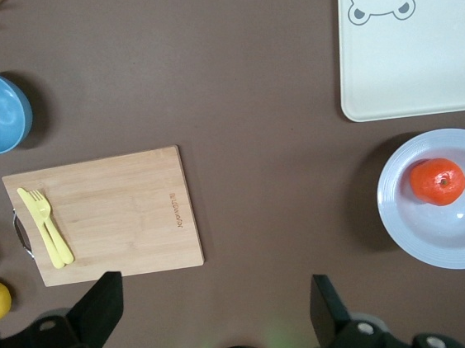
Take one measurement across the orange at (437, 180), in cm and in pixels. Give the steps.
Real size ≈ 8.1 cm
Edges: (437, 158), (437, 205)
Size in the image = 205 - 158 = 47 px
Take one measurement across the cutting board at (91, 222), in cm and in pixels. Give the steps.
Real size ≈ 32.5 cm
Edges: (27, 234), (190, 205)
Size in the image = √((190 - 27)² + (234 - 205)²) = 166 px
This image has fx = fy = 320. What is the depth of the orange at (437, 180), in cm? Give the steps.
Distance = focal length × real size / size in the image = 320 × 8.1 / 47 = 55.1 cm
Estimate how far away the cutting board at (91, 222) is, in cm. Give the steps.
Distance = focal length × real size / size in the image = 320 × 32.5 / 166 = 62.7 cm
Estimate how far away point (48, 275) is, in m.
0.64
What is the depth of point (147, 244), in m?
0.61
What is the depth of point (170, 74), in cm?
53.6
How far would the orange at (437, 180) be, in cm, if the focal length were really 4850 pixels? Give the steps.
Distance = focal length × real size / size in the image = 4850 × 8.1 / 47 = 835.9 cm
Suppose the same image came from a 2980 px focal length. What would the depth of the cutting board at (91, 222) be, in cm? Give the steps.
Distance = focal length × real size / size in the image = 2980 × 32.5 / 166 = 583.4 cm
